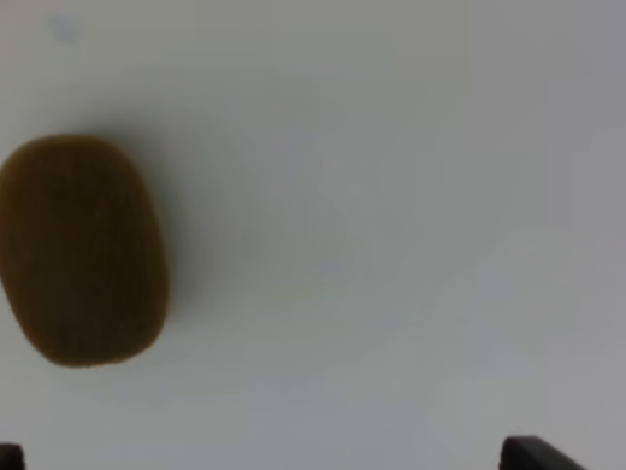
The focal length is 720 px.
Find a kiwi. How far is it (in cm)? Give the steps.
Pixel: (74, 219)
Opposite edges: (50, 136), (107, 361)
Apparent size = √((107 − 50)² + (361 − 136)²) = 232 px
Actual size ≈ 8.2 cm
Depth = focal length × actual size / apparent size = 720 × 8.2 / 232 = 25.4 cm
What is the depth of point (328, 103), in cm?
27.4
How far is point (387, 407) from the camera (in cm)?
29.3
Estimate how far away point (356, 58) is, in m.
0.272
